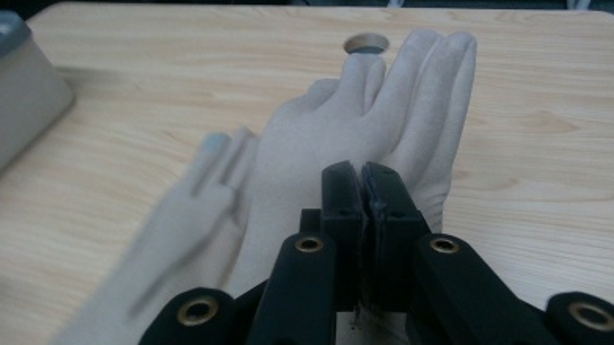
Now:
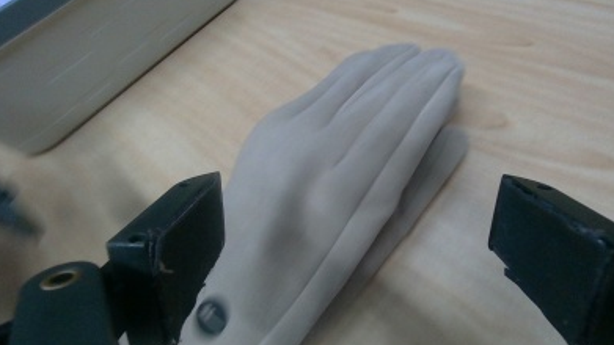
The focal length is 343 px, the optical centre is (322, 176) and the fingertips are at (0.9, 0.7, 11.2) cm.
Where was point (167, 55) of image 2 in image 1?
[7, 166]
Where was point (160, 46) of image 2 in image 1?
[1, 159]
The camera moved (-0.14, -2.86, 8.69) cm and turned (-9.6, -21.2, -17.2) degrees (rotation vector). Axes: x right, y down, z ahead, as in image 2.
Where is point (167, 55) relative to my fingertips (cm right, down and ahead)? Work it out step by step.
Same point in image 1: (7, 166)
Lens distortion: small
Corrected for the turn = (7, 166) rotated by (9.6, 21.2, 17.2) degrees = (201, 56)
Shift in x = 201 - 167 = 34 px
Pixels from centre = 201 - 322 = -121 px
Depth = (focal length * move right - pixels from centre * move ahead) / shift = (343 * (-0.14) - (-121) * 8.69) / 34 = (-48.02 - (-1051.49)) / 34 = 1003.47 / 34 = 29.5 cm
Right of the camera ~ -13.5 cm
Down from the camera ~ -10.5 cm
From the fingertips = (right, down, depth) - fingertips = (-13.5, -10.5, 29.5) - (0.9, 0.7, 11.2) = (-14.4, -11.2, 18.3) cm
Between the fingers? no
